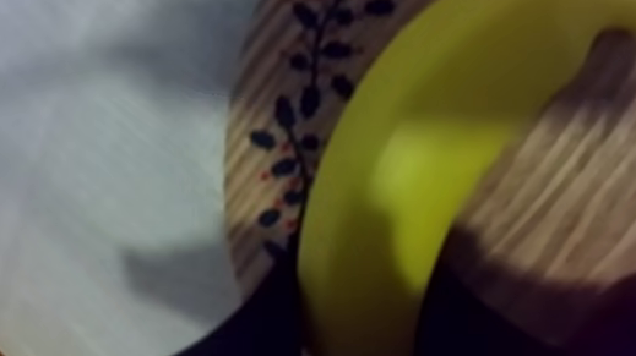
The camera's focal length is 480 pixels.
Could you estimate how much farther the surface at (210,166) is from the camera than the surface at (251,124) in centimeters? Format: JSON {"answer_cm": 2.1}
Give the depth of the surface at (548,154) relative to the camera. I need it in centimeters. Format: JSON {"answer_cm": 12.8}
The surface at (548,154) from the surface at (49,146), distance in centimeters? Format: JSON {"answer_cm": 18.4}
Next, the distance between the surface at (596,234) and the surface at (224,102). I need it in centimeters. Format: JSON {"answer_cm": 12.6}
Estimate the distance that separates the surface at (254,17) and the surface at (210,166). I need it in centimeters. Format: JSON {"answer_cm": 5.4}
